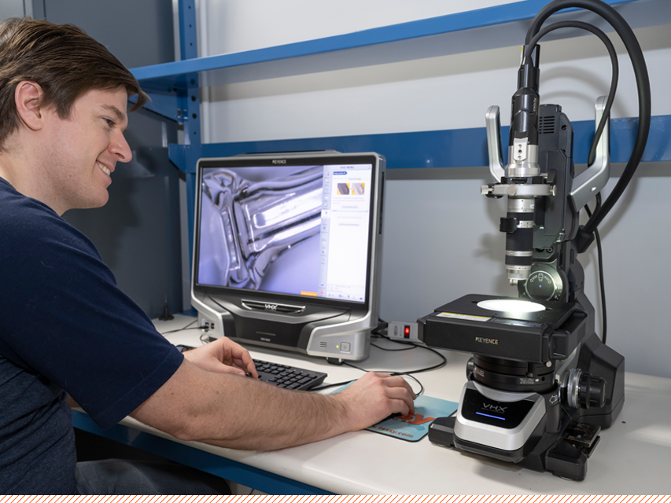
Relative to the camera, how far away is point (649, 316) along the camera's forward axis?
1247 mm

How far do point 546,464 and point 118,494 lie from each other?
30.5 inches

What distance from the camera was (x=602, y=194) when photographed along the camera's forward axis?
4.13 ft

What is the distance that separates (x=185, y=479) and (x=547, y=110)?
1003mm

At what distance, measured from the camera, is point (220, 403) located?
78 cm

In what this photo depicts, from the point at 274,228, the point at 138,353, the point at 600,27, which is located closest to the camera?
the point at 138,353

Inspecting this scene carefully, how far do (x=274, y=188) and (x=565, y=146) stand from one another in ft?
2.43

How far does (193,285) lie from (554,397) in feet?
3.43

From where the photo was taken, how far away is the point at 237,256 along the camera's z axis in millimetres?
1428

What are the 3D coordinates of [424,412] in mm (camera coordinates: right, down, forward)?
(167, 303, 962)

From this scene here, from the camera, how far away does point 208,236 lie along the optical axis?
4.84 ft

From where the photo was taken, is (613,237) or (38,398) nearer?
(38,398)

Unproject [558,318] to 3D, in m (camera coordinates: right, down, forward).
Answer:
(0.34, 0.10, 0.77)

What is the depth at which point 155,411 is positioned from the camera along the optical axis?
732 mm

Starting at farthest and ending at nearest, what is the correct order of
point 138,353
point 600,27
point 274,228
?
point 274,228, point 600,27, point 138,353

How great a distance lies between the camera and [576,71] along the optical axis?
1.27m

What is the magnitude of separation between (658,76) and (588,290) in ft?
1.74

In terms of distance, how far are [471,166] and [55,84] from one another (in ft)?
3.05

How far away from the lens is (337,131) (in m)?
1.61

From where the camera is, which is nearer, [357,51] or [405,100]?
[357,51]

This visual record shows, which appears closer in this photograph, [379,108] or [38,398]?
[38,398]

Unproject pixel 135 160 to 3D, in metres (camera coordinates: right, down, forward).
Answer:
(-0.63, -0.29, 1.64)

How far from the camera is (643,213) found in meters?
1.23
